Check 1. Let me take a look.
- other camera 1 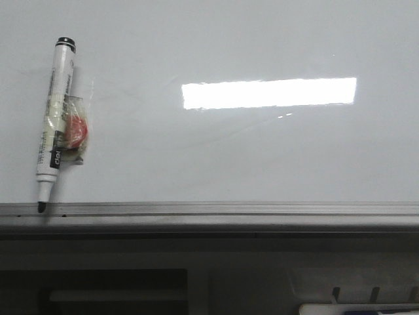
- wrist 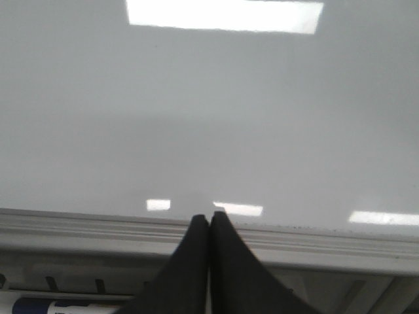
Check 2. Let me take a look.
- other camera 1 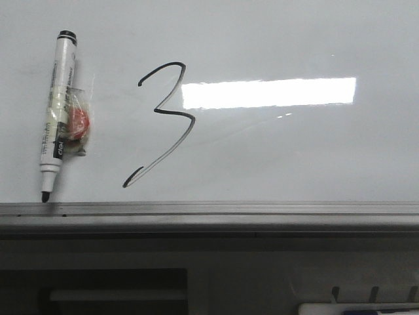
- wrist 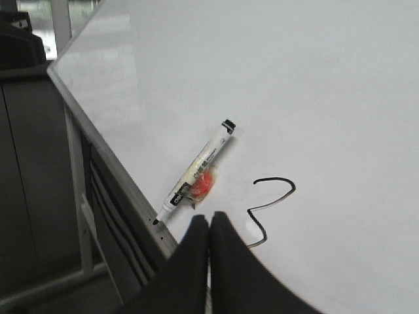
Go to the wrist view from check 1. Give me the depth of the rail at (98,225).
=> 16.1cm
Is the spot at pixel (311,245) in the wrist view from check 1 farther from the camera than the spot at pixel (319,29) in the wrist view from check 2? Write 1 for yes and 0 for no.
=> 0
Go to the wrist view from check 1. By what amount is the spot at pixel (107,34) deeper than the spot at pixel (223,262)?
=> 10.0cm
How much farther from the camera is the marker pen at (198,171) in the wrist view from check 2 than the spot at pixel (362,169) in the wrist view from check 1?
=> 14.4cm
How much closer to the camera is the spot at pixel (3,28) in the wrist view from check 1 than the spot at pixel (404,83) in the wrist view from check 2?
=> 9.5cm
